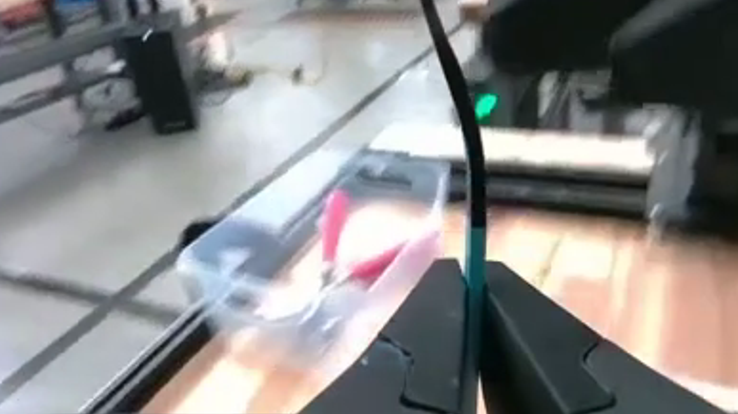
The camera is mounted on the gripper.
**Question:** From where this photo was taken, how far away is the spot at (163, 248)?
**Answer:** 2.418 metres

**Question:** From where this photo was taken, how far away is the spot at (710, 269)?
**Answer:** 0.469 metres

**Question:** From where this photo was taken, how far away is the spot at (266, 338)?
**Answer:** 0.443 metres

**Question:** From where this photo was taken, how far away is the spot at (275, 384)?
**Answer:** 0.437 metres

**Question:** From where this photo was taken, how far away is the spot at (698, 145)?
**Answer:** 0.499 metres

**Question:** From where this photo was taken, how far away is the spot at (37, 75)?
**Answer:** 4.042 metres

